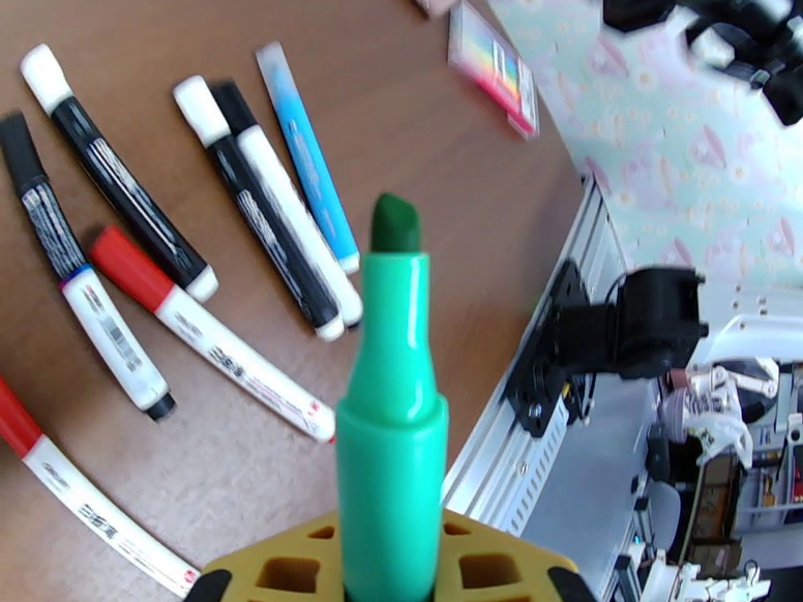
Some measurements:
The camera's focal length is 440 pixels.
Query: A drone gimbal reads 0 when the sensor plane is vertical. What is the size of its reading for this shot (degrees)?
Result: About 45 degrees
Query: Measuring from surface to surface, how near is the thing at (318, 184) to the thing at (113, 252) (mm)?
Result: About 65 millimeters
